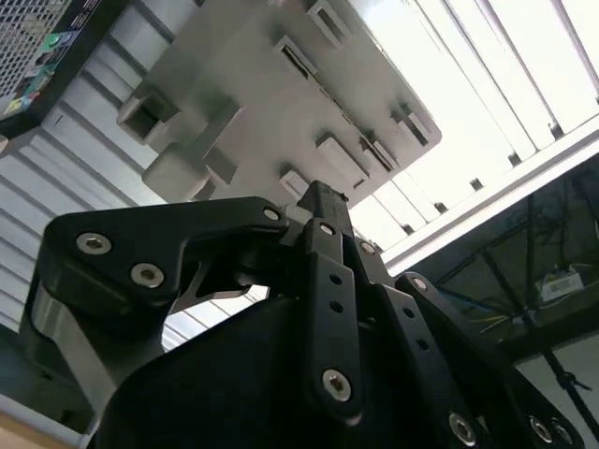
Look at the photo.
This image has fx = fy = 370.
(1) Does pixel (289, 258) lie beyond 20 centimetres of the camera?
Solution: Nope
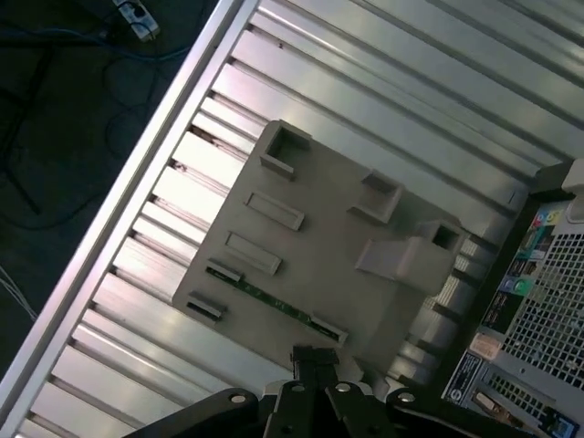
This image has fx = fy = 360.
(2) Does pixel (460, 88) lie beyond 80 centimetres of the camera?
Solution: Nope
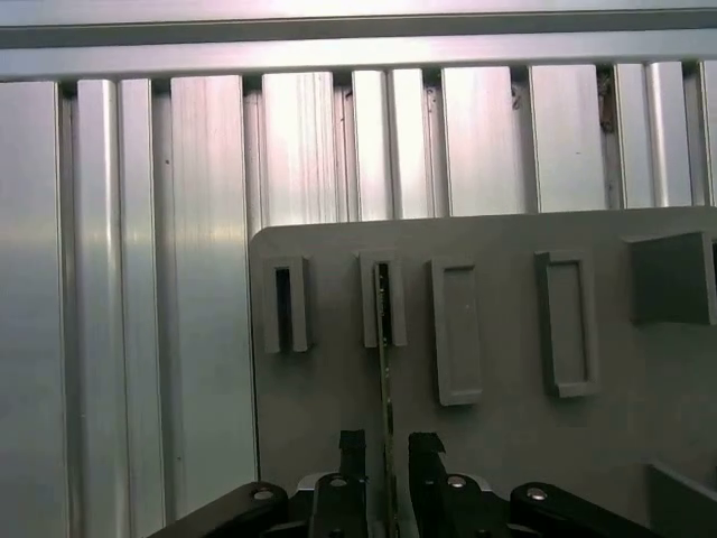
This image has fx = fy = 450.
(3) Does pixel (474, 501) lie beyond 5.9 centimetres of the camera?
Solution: Yep
